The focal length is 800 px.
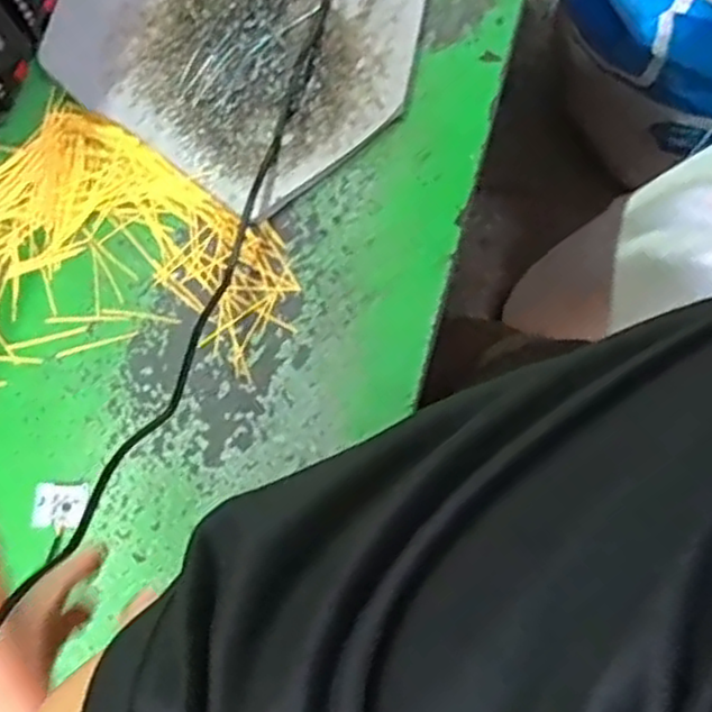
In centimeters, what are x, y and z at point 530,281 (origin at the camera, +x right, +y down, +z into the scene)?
(20.8, -9.1, 98.0)

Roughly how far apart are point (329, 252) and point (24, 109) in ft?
0.805

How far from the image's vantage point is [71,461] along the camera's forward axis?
47.3 centimetres

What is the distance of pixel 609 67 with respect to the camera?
0.993 metres

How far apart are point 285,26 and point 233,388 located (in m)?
0.254

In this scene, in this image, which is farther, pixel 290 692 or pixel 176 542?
pixel 176 542

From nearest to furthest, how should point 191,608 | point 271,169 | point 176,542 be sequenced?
point 191,608 → point 176,542 → point 271,169

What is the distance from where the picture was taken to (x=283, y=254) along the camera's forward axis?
50.6 centimetres

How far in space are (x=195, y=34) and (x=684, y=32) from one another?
523 mm

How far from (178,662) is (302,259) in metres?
0.367

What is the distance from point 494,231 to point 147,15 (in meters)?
0.777

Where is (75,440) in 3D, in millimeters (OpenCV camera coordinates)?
(-172, 52, 477)

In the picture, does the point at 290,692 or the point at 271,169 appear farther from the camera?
the point at 271,169

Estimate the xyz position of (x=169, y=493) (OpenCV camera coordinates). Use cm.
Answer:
(-11.2, 8.1, 46.7)

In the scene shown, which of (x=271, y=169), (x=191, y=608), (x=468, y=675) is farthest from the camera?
(x=271, y=169)

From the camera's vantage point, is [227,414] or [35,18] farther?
[35,18]

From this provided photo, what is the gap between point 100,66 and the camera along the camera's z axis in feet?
1.770

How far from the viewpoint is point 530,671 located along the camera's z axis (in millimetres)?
130

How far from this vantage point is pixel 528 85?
128.5 cm

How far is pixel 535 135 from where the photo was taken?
1.308 m

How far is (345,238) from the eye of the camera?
50.8cm

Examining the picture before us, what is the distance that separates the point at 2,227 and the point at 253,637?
443 millimetres

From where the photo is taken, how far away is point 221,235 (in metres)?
0.506
